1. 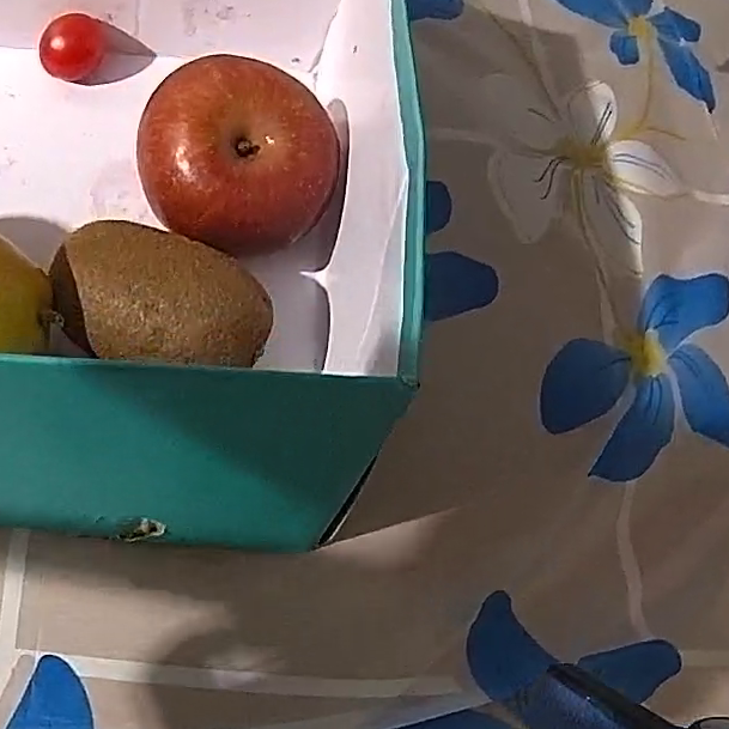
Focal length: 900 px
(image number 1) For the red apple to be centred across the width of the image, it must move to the right.
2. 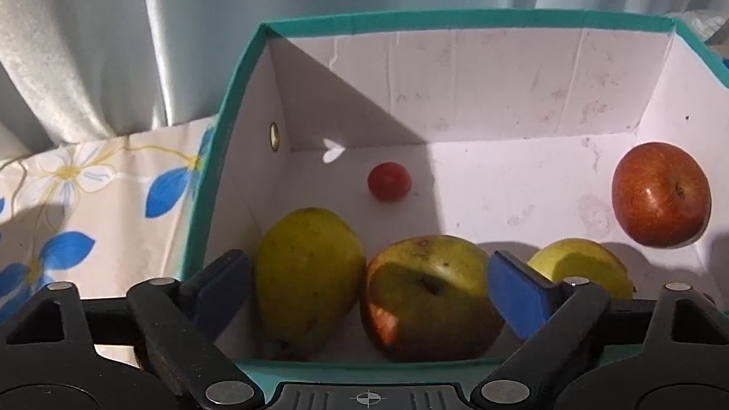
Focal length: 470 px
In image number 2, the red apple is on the right.
